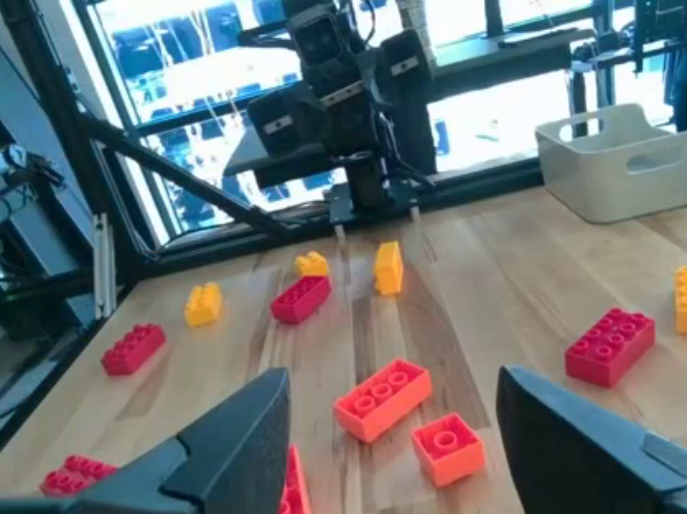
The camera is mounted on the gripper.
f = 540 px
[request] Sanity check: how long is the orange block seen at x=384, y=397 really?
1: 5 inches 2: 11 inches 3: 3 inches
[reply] 3: 3 inches
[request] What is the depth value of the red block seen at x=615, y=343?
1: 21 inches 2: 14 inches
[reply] 2: 14 inches
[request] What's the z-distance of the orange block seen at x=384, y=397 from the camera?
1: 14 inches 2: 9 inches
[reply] 1: 14 inches
